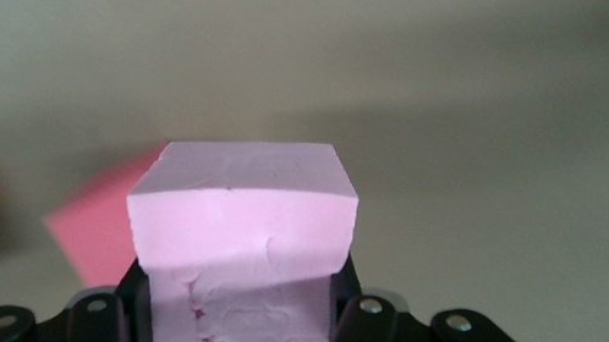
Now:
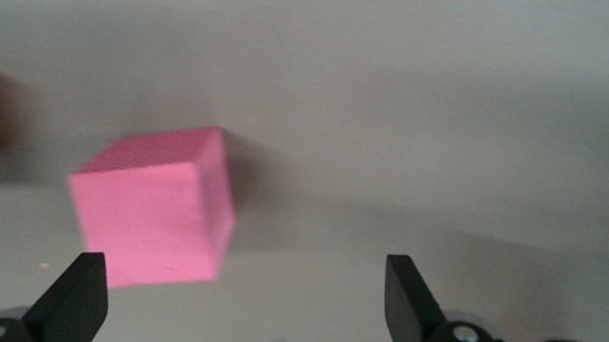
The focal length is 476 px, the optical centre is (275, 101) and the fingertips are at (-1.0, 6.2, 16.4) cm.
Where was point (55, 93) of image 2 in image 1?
[17, 162]
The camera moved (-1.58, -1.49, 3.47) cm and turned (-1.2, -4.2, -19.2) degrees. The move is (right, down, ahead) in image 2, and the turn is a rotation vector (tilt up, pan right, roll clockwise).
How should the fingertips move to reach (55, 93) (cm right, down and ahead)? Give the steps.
Match in image 1: (17, 162)
Lens distortion: small
Corrected for the turn = (17, 162) rotated by (1.2, 4.2, 19.2) degrees = (56, 71)
Disparity in y = 71 - 93 = -22 px
Pixels from centre = 71 - 101 = -30 px
Depth = (focal length * move down - pixels from centre * move ahead) / disparity = (476 * (-1.49) - (-30) * 3.47) / (-22) = (-709.24 - (-104.1)) / (-22) = -605.14 / (-22) = 27.5 cm
Right of the camera = (x - centre x) * depth / focal length = (55 - 275) * 27.5 / 476 = -12.7 cm
Down from the camera = (y - centre y) * depth / focal length = (93 - 101) * 27.5 / 476 = -0.5 cm
From the fingertips = (right, down, depth) - fingertips = (-12.7, -0.5, 27.5) - (-1.0, 6.2, 16.4) = (-11.7, -6.7, 11.1) cm
Between the fingers? no
